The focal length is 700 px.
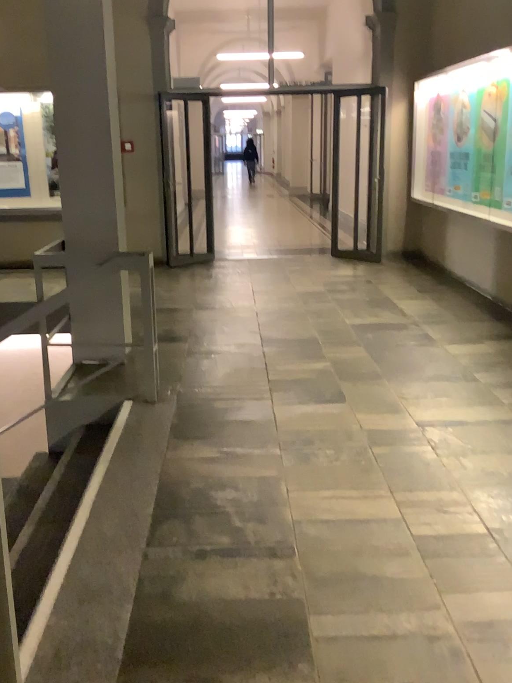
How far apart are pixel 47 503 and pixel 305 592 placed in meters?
1.44

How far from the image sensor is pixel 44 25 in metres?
4.44

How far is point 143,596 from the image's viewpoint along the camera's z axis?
2430 millimetres

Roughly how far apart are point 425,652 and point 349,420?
5.89 feet

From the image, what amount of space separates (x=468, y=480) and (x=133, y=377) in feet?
7.46

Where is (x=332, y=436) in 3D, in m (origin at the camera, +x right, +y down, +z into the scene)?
(0.39, 0.49, 3.68)

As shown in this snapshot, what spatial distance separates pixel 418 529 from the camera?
111 inches

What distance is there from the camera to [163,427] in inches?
151

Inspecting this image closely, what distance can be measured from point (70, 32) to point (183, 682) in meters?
3.90

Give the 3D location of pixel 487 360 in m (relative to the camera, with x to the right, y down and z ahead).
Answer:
(1.57, 0.13, 4.80)

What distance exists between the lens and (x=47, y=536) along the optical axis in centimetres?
307

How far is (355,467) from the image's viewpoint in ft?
11.0

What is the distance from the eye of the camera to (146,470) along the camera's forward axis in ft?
10.9

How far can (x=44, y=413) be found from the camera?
4353mm

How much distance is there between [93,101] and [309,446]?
2.65m

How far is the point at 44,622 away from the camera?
230 cm

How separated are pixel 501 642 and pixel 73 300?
10.3ft

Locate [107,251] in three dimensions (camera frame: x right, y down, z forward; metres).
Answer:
(-1.01, -0.61, 4.72)
